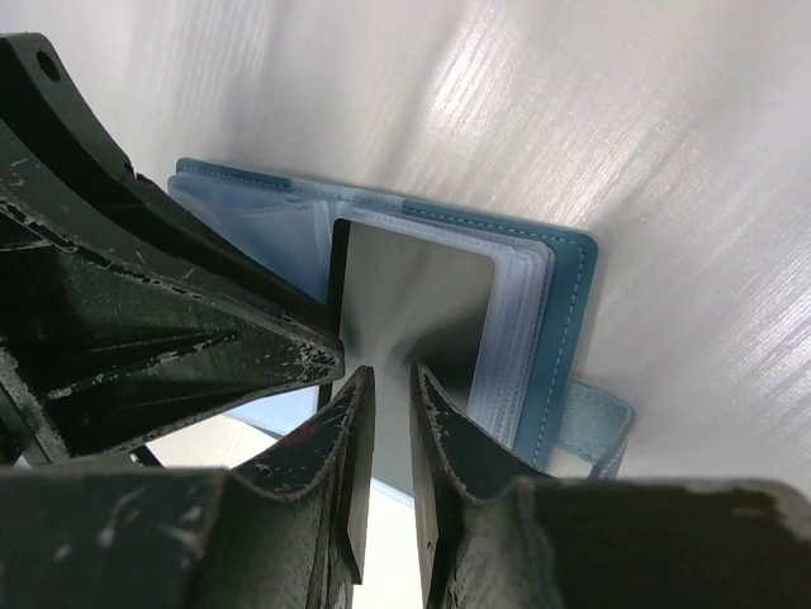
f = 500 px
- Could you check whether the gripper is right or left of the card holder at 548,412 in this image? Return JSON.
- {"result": "left"}
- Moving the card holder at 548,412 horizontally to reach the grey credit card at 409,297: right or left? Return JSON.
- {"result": "left"}
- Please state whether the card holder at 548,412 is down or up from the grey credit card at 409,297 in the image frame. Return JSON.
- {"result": "down"}
